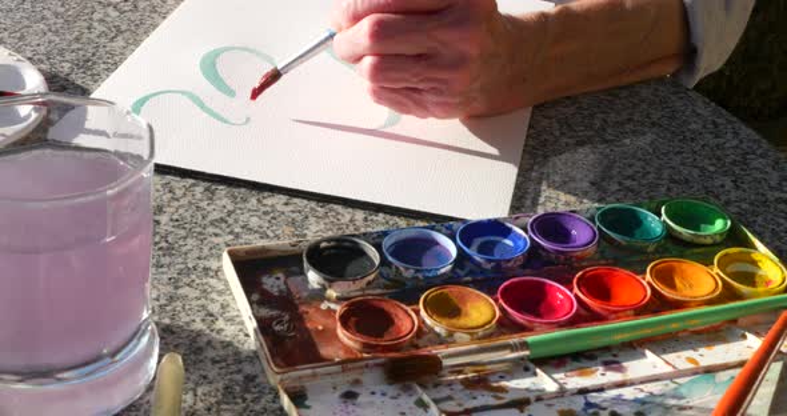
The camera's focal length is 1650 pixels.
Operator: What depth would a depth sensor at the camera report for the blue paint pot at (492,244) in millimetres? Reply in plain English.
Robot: Looking through the camera, the blue paint pot at (492,244) is about 678 mm away.
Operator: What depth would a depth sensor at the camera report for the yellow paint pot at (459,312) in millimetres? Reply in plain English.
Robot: Looking through the camera, the yellow paint pot at (459,312) is about 631 mm away.
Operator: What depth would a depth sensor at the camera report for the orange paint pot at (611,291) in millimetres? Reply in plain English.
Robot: Looking through the camera, the orange paint pot at (611,291) is about 655 mm away.
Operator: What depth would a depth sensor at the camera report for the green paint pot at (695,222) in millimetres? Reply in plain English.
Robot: Looking through the camera, the green paint pot at (695,222) is about 712 mm away.
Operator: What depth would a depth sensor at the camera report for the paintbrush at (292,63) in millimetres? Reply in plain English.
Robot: Looking through the camera, the paintbrush at (292,63) is about 796 mm away.
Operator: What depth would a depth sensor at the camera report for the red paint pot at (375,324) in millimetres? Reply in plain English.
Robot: Looking through the camera, the red paint pot at (375,324) is about 620 mm away.
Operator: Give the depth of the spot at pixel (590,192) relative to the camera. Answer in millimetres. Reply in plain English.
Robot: Measured from the camera, the spot at pixel (590,192) is 741 mm away.
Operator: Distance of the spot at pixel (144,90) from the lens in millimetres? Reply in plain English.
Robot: The range from the camera to the spot at pixel (144,90) is 778 mm.
